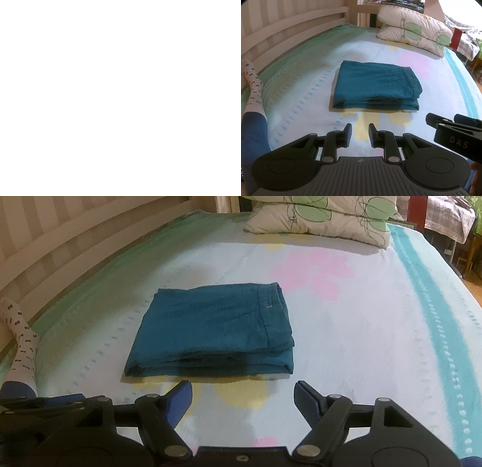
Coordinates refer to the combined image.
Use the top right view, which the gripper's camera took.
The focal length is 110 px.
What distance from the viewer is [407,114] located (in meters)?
0.33

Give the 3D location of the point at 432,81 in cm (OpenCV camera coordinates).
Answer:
(34.9, -9.9, 46.8)

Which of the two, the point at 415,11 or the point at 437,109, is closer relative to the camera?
the point at 437,109

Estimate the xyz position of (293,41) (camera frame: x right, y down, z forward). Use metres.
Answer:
(-0.496, -0.442, 0.649)

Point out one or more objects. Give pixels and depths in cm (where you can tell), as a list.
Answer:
- white slatted rail (287, 21): 50.3 cm
- patterned sock (254, 90)
- flowered bedspread (301, 84): 42.0 cm

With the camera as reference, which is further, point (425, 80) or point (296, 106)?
point (425, 80)

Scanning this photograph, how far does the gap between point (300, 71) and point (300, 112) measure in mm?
270

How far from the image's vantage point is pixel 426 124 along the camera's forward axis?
30.7 centimetres

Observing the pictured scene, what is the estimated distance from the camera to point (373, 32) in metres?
0.98

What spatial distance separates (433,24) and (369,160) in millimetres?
933

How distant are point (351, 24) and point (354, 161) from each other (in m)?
1.47

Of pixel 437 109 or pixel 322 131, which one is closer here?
pixel 322 131

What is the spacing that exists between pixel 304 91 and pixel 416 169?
16.62 inches

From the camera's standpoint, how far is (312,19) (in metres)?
0.71

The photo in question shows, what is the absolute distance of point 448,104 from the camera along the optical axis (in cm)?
37.0

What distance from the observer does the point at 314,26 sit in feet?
2.50

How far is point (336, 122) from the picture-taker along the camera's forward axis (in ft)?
1.01

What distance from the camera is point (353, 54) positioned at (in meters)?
0.61
